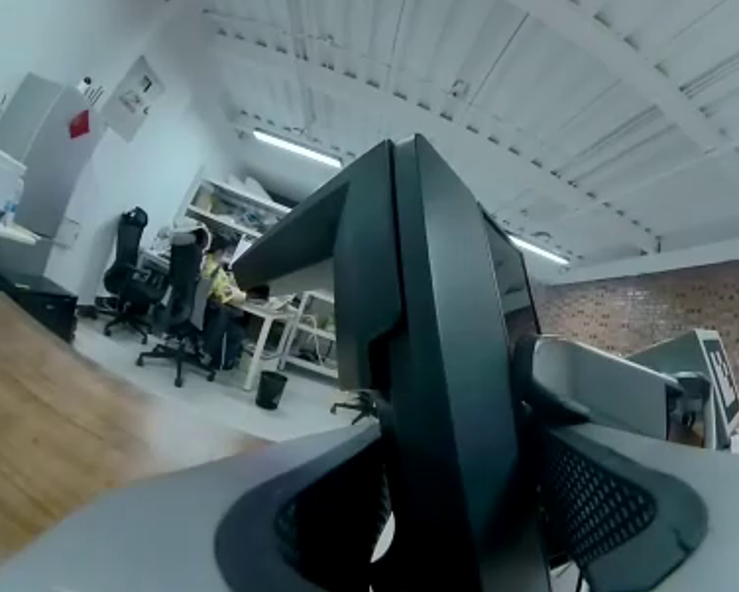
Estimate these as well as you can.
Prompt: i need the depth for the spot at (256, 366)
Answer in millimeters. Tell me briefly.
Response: In camera coordinates, the spot at (256, 366) has a depth of 2528 millimeters.

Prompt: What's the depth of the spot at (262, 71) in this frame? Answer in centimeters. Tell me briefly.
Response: From the viewpoint of this photo, the spot at (262, 71) is 255.7 centimeters away.

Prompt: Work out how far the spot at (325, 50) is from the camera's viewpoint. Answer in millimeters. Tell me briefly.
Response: From the lens, the spot at (325, 50) is about 2000 millimeters away.

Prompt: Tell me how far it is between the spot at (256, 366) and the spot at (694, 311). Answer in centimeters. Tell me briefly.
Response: From the spot at (256, 366) to the spot at (694, 311) it is 387.3 centimeters.

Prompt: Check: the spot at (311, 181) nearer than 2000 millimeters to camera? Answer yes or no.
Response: no

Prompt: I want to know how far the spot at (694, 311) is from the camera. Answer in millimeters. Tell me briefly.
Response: From where the picture was taken, the spot at (694, 311) is about 1599 millimeters away.

